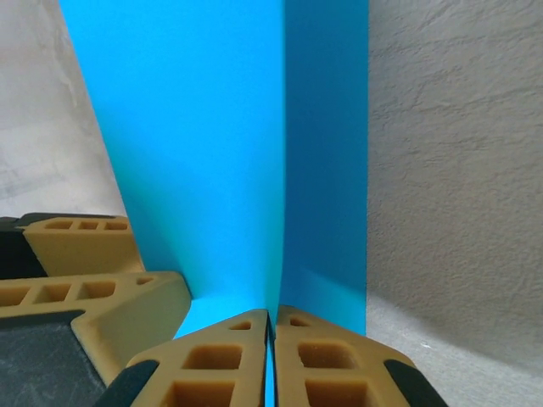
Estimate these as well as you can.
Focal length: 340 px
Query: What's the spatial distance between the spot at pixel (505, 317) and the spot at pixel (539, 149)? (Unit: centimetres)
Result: About 3.8 centimetres apart.
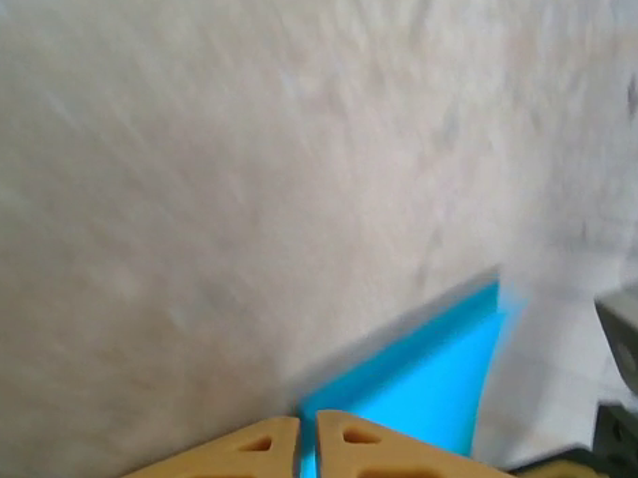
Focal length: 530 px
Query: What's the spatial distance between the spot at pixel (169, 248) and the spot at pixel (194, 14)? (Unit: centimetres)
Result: About 2.9 centimetres apart.
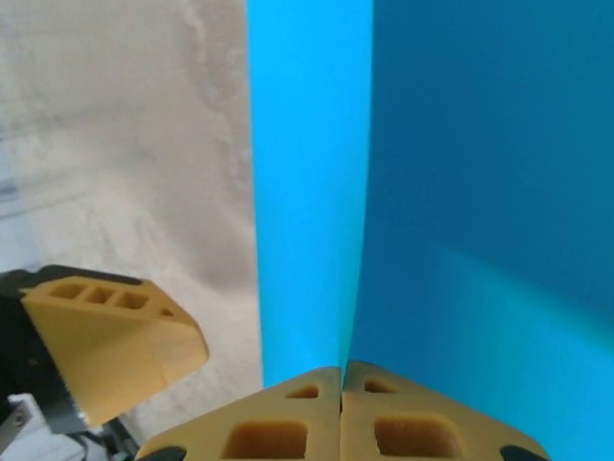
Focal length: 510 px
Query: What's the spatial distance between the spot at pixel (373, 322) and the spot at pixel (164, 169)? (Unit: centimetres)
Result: About 13.3 centimetres apart.
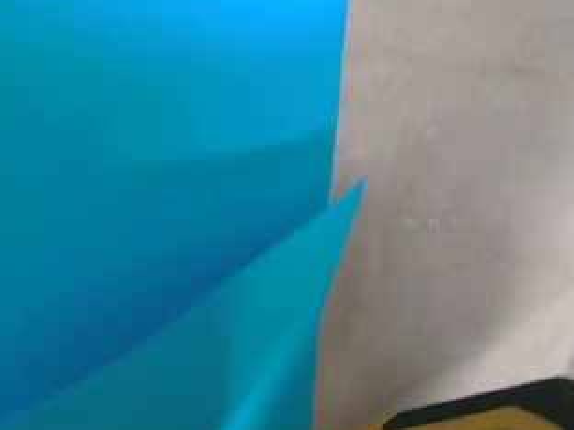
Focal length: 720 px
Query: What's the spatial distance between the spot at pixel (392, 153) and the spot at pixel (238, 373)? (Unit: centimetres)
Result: About 4.9 centimetres apart.
